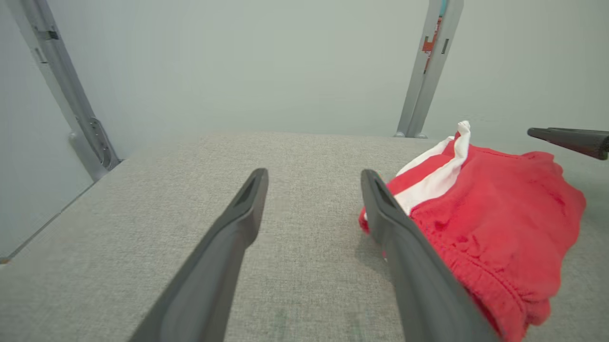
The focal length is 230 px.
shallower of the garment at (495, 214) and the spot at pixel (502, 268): The spot at pixel (502, 268)
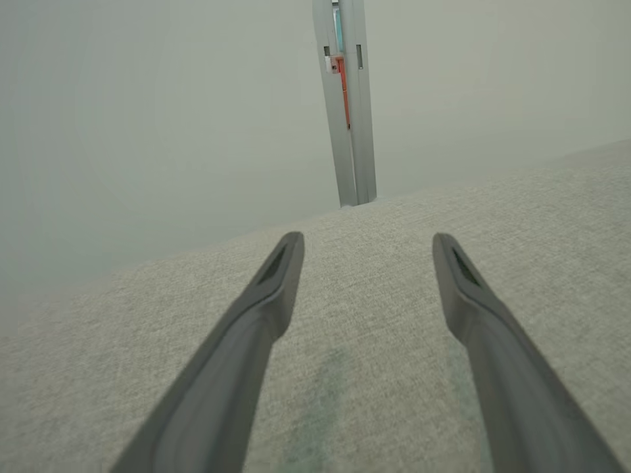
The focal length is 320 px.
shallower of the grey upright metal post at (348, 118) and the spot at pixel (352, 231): The spot at pixel (352, 231)
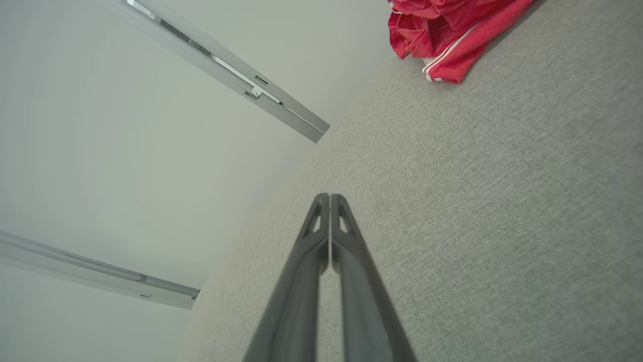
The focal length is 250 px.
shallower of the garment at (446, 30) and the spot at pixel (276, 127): The garment at (446, 30)
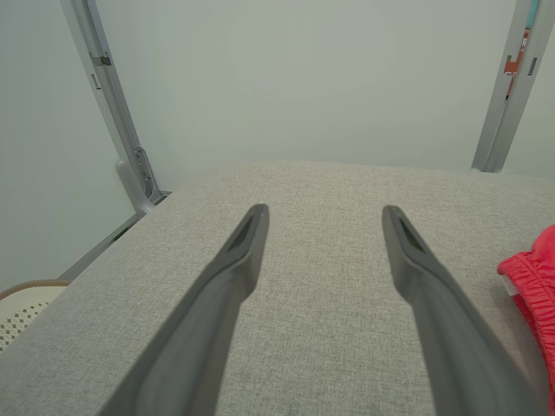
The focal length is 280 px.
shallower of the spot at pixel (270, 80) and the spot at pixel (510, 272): The spot at pixel (510, 272)
